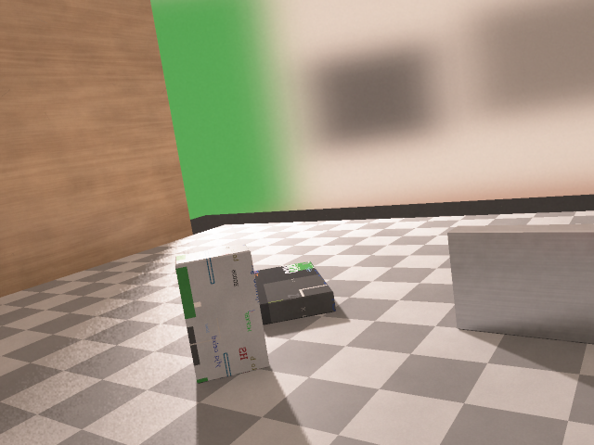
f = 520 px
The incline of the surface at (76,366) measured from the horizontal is 0 deg.
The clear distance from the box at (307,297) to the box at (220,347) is 5 centimetres.
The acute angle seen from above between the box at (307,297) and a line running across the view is 82 deg.
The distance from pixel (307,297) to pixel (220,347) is 10 centimetres.
